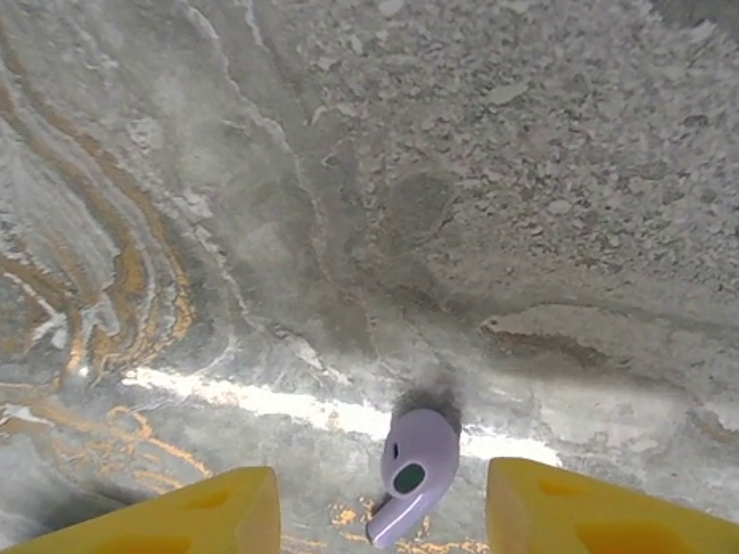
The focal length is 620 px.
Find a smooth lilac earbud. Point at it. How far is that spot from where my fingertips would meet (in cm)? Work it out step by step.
Where the fingertips would meet: at (382, 490), depth ≈ 9.4 cm
Smooth lilac earbud: at (421, 452), depth ≈ 10.6 cm
Ahead = object depth − fingertip depth = 10.6 − 9.4 = 1.2 cm
Right of the fingertips ≈ 0.7 cm
Down from the fingertips ≈ -0.2 cm
Distance = √(ahead² + right² + down²) = √(1.2² + 0.7² + (-0.2)²) = 1.4 cm
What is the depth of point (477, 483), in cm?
11.9
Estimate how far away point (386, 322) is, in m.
0.113
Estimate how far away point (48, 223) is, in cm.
11.9
